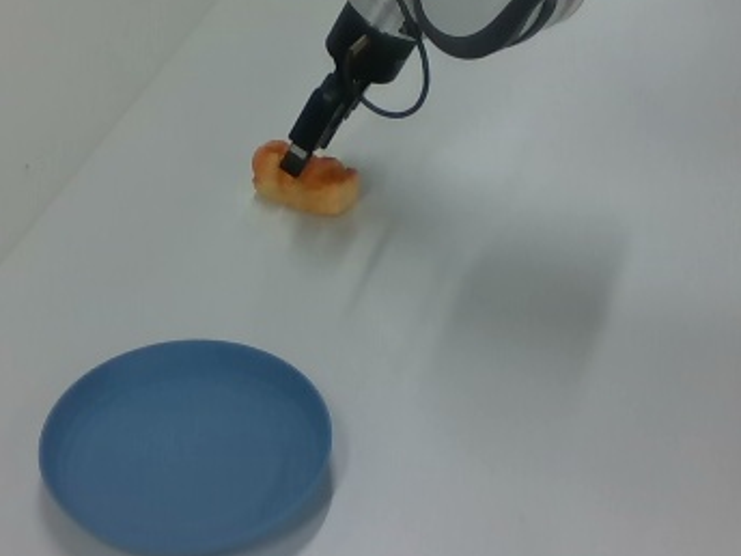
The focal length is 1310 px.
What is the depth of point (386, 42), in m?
1.16
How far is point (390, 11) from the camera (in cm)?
114.0
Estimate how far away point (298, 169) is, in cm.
124.8
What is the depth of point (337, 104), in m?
1.17
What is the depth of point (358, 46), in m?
1.17
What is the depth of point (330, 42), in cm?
119.7
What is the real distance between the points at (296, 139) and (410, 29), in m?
0.14
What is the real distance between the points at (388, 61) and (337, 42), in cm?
5.0
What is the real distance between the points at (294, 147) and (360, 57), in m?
0.11
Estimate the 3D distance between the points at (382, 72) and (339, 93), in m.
0.04
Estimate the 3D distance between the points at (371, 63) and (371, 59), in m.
0.005
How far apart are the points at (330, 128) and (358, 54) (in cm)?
7.8
